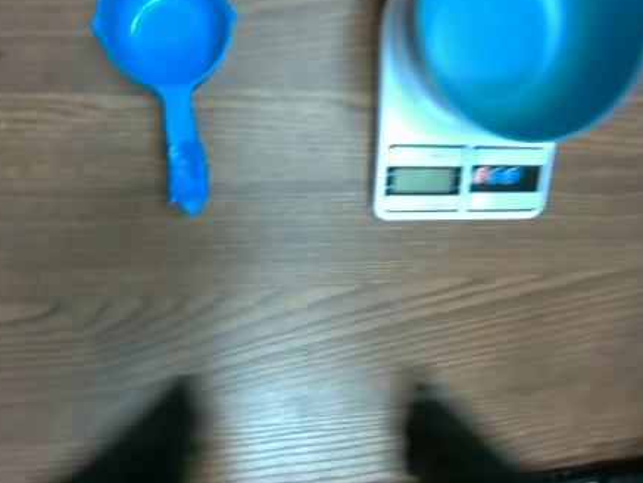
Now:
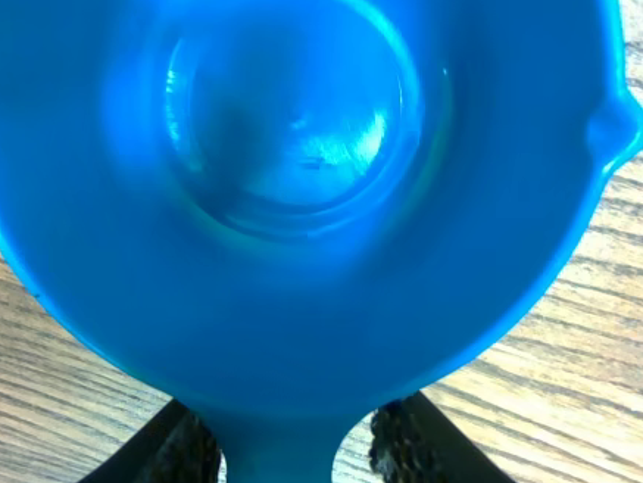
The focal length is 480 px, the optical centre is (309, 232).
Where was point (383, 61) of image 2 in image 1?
[187, 14]
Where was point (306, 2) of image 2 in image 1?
[160, 6]
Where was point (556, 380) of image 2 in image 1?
[283, 95]
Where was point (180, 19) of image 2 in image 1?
[127, 21]
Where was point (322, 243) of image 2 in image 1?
[190, 69]
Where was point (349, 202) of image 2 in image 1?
[193, 56]
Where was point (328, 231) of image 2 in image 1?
[190, 66]
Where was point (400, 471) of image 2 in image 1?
on the gripper
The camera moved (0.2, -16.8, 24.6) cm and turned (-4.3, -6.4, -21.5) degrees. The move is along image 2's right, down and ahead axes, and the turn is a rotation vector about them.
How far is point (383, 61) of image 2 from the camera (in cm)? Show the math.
In image 1: (187, 14)
Lens distortion: small
With the camera's turn undone = (187, 14) rotated by (4.3, 6.4, 21.5) degrees = (335, -48)
Shift in y = -48 - 61 = -109 px
Pixels from centre = -48 - 232 = -280 px
Depth = (focal length × move down - pixels from centre × move ahead) / shift = (480 × (-16.8) - (-280) × 24.6) / (-109) = (-8064 - (-6888)) / (-109) = -1176 / (-109) = 10.8 cm
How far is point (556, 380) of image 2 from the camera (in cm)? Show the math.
In image 1: (283, 95)
Lens distortion: small
With the camera's turn undone = (283, 95) rotated by (4.3, 6.4, 21.5) degrees = (396, 65)
Shift in y = 65 - 380 = -315 px
Pixels from centre = 65 - 232 = -167 px
Depth = (focal length × move down - pixels from centre × move ahead) / shift = (480 × (-16.8) - (-167) × 24.6) / (-315) = (-8064 - (-4108.2)) / (-315) = -3955.8 / (-315) = 12.6 cm
